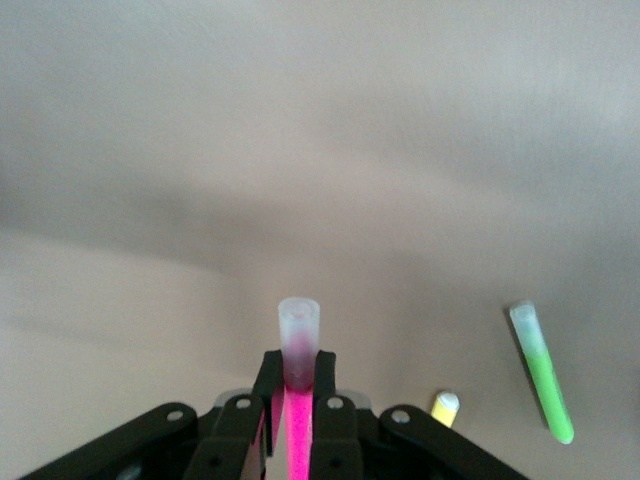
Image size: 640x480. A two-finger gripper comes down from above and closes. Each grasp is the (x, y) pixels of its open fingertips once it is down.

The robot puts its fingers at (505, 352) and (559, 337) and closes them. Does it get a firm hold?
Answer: Yes

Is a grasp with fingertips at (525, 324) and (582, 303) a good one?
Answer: No

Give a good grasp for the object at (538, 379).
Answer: [[517, 384], [568, 368]]

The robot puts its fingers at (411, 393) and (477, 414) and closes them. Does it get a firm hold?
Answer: Yes

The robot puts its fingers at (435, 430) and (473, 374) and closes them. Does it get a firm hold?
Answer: Yes

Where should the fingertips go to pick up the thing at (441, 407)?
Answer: [[412, 391], [480, 411]]

